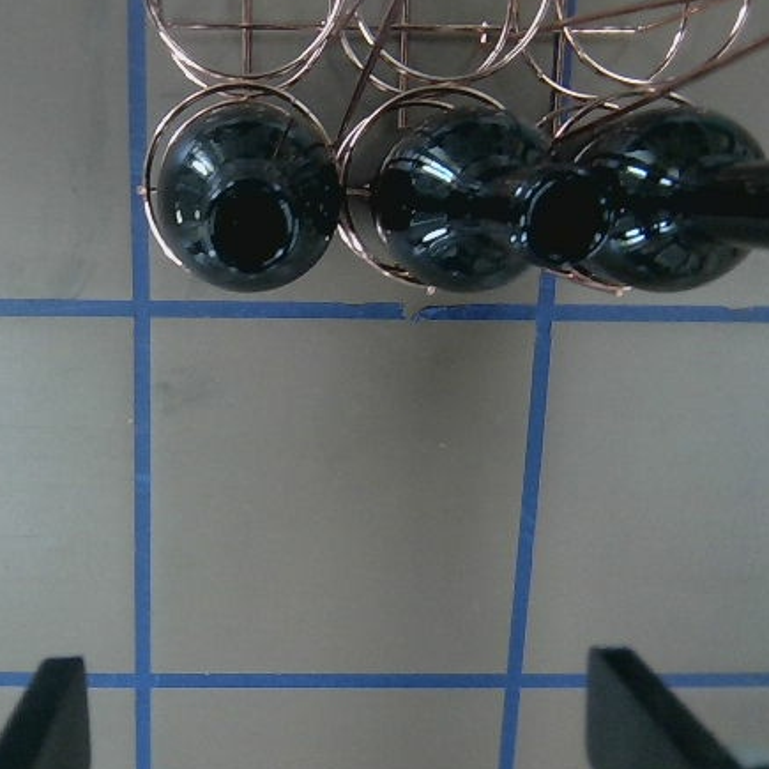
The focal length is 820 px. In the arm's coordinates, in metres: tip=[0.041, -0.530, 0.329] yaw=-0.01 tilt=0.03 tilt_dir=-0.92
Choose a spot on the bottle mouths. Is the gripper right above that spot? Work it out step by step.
Bottle mouths: pixel (255, 227)
Going straight down, the gripper lands at: (283, 391)
Gap right in the image ~ -0.013 m
Gap up in the image ~ 0.088 m
Image right, in the arm's axes = (cos(yaw), sin(yaw)) = (cos(-0.01), sin(-0.01)) = (1.000, -0.010)
Image up, in the arm's axes = (-sin(yaw), cos(yaw)) = (0.010, 1.000)
Move = gap right * image right + gap up * image up = -0.013 * (1.000, -0.010) + 0.088 * (0.010, 1.000) = (-0.012, 0.088) m
Goal = tip + move = (0.041, -0.530) + (-0.012, 0.088) = (0.029, -0.442) m
Distance to move = sqrt((-0.012)**2 + 0.088**2) = 0.089 m
Lined up (within 0.02 m)? 0.089 >= 0.02, so no
